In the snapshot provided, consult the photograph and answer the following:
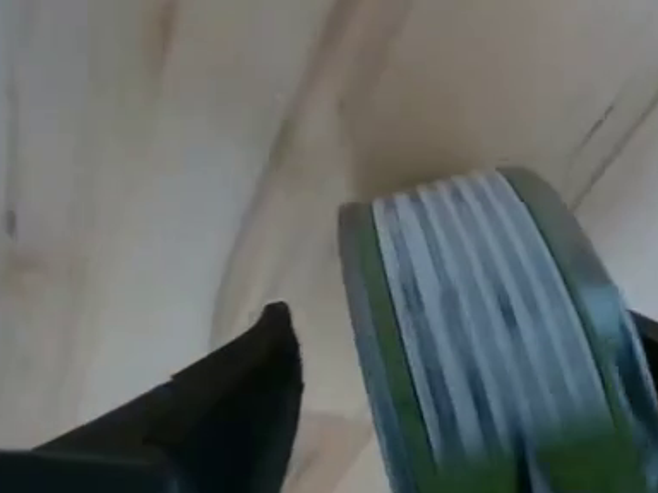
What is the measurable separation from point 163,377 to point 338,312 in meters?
0.054

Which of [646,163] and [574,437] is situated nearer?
[574,437]

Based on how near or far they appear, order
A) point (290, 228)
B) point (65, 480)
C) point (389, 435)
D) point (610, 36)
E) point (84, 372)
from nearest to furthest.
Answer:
point (65, 480) → point (389, 435) → point (610, 36) → point (290, 228) → point (84, 372)

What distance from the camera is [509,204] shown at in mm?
87

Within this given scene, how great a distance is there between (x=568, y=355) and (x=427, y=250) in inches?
0.97

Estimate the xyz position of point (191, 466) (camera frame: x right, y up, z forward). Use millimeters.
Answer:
(-16, -26, 69)

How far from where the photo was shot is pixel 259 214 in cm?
13.2

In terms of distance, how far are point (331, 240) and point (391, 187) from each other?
2.0 cm

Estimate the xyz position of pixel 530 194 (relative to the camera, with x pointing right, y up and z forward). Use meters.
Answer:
(0.033, 0.009, 0.089)

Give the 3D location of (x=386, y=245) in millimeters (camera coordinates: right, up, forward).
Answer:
(9, 0, 85)

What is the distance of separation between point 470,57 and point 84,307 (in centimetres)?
11.0

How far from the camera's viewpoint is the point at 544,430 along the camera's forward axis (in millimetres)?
66

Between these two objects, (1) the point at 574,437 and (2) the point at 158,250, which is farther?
(2) the point at 158,250

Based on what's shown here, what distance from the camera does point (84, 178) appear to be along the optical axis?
0.125 metres

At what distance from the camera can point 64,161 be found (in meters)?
0.122

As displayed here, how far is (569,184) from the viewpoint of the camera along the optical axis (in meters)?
0.129

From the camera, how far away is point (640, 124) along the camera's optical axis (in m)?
0.119

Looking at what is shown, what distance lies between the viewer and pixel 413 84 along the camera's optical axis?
4.43 inches

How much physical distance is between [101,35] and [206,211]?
0.041 m

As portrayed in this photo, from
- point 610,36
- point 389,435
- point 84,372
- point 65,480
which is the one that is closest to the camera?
point 65,480

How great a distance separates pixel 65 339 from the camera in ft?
0.510

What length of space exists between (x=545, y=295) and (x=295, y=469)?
15.2 cm

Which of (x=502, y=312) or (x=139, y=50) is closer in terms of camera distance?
(x=502, y=312)
